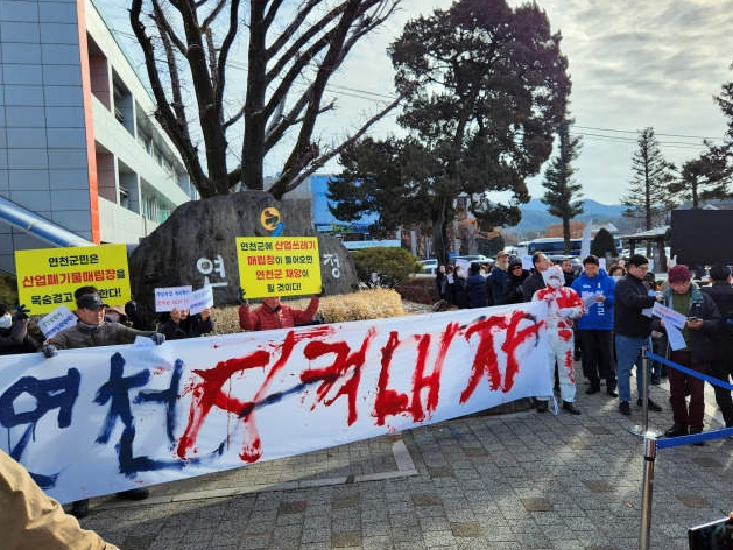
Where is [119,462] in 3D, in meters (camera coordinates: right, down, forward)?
(-1.86, 1.41, 3.76)

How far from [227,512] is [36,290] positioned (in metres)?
3.87

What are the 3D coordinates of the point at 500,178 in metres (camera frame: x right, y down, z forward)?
(6.92, -4.96, 25.73)

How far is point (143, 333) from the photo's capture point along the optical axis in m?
4.54

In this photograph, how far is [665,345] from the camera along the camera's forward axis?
20.1 feet

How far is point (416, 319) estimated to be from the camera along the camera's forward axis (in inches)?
199

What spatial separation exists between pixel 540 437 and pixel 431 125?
24.5m

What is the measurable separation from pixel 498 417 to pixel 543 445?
0.90 metres

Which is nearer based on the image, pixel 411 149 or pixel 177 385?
pixel 177 385

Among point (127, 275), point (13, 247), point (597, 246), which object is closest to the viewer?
point (127, 275)

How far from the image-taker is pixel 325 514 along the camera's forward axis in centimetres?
371

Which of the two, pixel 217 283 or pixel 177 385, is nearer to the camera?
pixel 177 385

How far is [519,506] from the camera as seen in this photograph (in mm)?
3719

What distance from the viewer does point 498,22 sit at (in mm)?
26367

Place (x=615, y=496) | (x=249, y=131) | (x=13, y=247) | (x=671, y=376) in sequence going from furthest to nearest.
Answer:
(x=13, y=247) > (x=249, y=131) > (x=671, y=376) > (x=615, y=496)

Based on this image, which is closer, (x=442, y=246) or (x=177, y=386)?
(x=177, y=386)

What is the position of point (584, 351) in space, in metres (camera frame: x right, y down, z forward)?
(3.06, 1.07, 7.00)

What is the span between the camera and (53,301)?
5.92 meters

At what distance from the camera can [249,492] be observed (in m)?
4.16

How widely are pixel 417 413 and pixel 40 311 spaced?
14.8 ft

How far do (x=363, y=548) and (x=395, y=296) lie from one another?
706 cm

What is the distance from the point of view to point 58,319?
444cm

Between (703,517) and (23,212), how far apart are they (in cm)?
1744
